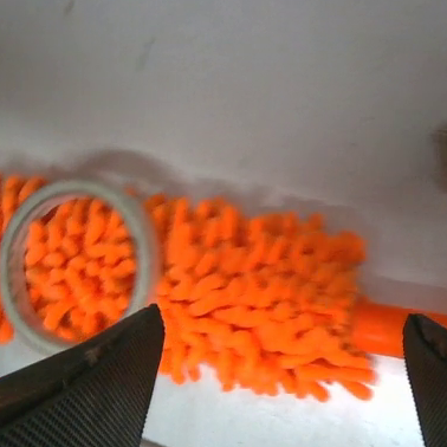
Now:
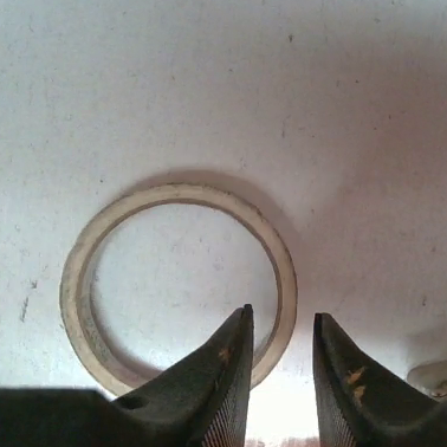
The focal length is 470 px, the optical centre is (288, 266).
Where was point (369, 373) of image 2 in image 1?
on the gripper
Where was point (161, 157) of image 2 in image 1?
out of view
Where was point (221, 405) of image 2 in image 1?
on the gripper
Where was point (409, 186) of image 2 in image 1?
out of view
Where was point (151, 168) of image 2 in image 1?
out of view
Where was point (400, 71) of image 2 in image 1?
out of view
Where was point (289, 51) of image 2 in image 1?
out of view
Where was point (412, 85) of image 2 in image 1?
out of view
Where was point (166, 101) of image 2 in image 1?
out of view
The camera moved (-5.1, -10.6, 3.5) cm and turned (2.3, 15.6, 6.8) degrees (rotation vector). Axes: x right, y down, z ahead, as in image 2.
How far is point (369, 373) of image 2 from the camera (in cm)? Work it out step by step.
In image 1: it moves with the camera, so can't triangulate
Depth: about 9.4 cm
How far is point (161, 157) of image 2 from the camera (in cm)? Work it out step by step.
In image 1: out of view, so can't triangulate
Depth: about 19.0 cm
